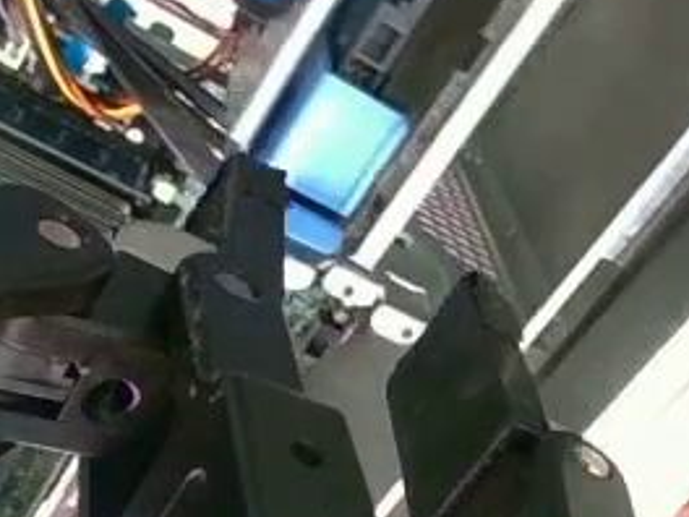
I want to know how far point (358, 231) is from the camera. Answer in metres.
0.242 metres.
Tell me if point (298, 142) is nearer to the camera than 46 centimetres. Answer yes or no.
Yes.
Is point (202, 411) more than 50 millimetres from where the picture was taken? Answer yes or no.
Yes.
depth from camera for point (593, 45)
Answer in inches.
13.2 inches.
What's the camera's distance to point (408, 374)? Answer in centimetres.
16.1 centimetres.
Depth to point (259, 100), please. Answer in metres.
0.232 metres.
